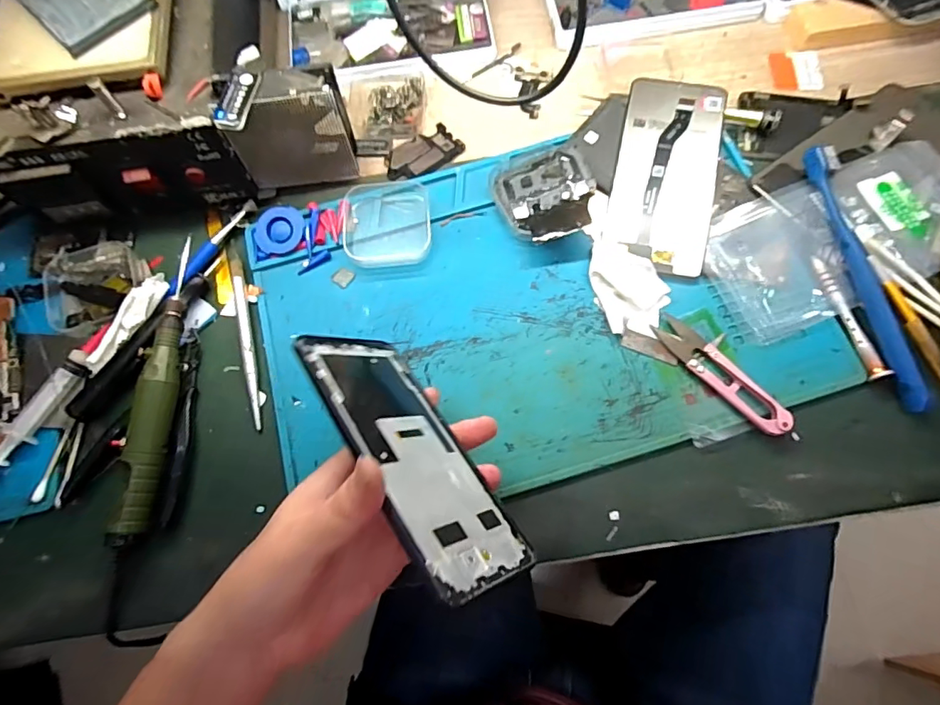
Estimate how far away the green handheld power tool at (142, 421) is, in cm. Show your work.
Edges: (175, 297), (127, 542)
Actual size across the view ≈ 16.4 cm
Size in pixels = √((175 - 127)² + (542 - 297)²) = 250 px
Focal length ≈ 520 px
Distance = focal length × actual size / size in pixels = 520 × 16.4 / 250 = 34.1 cm
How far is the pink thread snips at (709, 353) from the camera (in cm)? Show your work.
Edges: (664, 318), (794, 428)
Actual size across the view ≈ 11.1 cm
Size in pixels = √((794 - 664)² + (428 - 318)²) = 170 px
Distance = focal length × actual size / size in pixels = 520 × 11.1 / 170 = 34.0 cm
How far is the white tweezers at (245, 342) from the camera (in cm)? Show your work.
Edges: (232, 254), (262, 430)
Actual size across the view ≈ 12.9 cm
Size in pixels = √((262 - 232)² + (430 - 254)²) = 179 px
Distance = focal length × actual size / size in pixels = 520 × 12.9 / 179 = 37.5 cm
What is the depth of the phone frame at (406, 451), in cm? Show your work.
Edges: (313, 336), (486, 592)
Actual size across the view ≈ 16.5 cm
Size in pixels = √((486 - 313)² + (592 - 336)²) = 309 px
Distance = focal length × actual size / size in pixels = 520 × 16.5 / 309 = 27.8 cm
